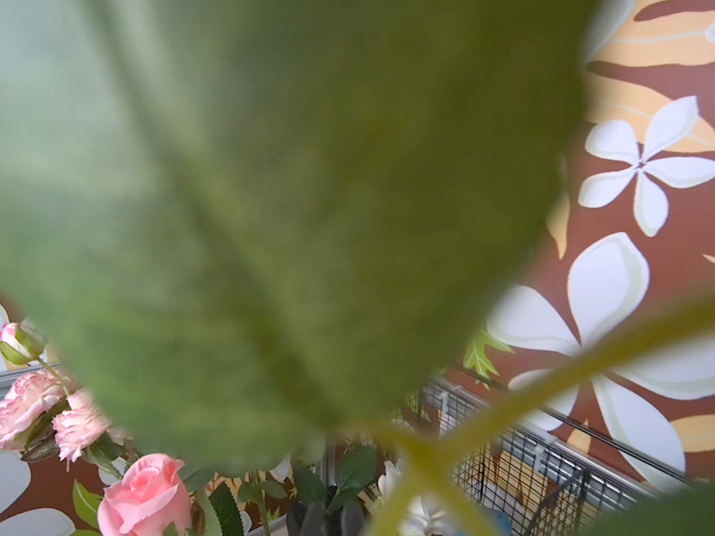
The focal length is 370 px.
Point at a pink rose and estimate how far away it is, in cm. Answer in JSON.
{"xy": [147, 500], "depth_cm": 24.3}
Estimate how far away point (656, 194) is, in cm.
30.7
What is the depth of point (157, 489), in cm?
24.8
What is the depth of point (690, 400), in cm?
31.0
